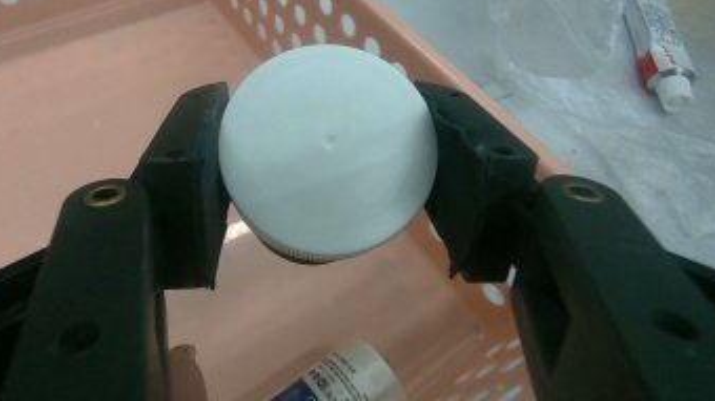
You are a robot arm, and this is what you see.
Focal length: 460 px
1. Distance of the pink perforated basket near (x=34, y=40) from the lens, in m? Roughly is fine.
Approximately 0.25 m
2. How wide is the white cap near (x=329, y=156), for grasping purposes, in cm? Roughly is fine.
Approximately 4 cm
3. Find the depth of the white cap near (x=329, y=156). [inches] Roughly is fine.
Approximately 3 in
